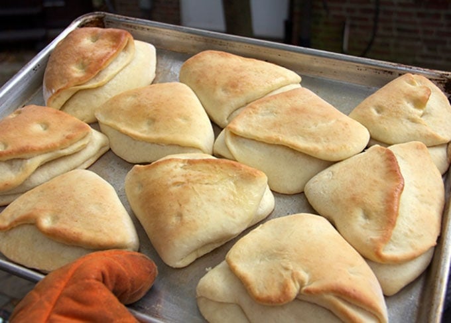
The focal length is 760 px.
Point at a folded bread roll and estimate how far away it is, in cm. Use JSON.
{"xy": [290, 138], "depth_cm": 61.1}
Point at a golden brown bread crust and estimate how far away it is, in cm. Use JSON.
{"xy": [194, 203], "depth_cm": 57.0}
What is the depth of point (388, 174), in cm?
57.9
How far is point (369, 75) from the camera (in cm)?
70.1
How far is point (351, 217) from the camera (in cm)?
56.6
